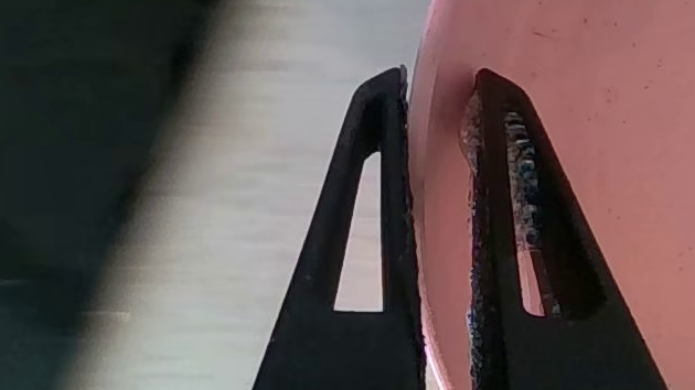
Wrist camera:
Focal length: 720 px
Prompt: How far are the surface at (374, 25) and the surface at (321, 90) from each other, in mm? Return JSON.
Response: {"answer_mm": 19}

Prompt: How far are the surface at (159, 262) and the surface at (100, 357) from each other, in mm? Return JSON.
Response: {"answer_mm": 29}

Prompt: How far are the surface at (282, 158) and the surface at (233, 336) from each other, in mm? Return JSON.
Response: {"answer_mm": 46}

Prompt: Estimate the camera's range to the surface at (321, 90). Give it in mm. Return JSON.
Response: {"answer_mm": 161}

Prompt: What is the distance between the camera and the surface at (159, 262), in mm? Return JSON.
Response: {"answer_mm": 177}

